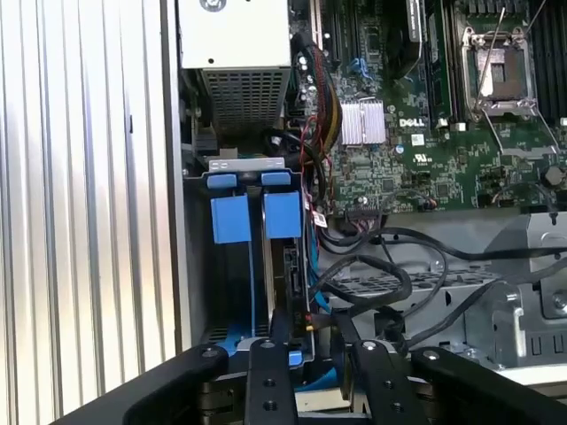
How far does the green motherboard at pixel (416, 169) sit from the disk at pixel (285, 232)? [mm] Roughly is fine. 211 millimeters
How far does the surface at (375, 336) sit from the surface at (171, 65)? [mm] Roughly is fine. 225 millimeters
How far does the surface at (271, 377) sit from the surface at (254, 320)? [mm] Roughly is fine. 144 millimeters
How far does the surface at (407, 122) sit from the surface at (439, 245)? [mm] Roughly is fine. 130 millimeters
I'd like the distance from the camera to the green motherboard at pixel (416, 169). [mm] Roughly is fine. About 355 millimeters from the camera.
What is the distance between the camera and the surface at (439, 245)? [mm] Roughly is fine. It's about 357 millimeters away.
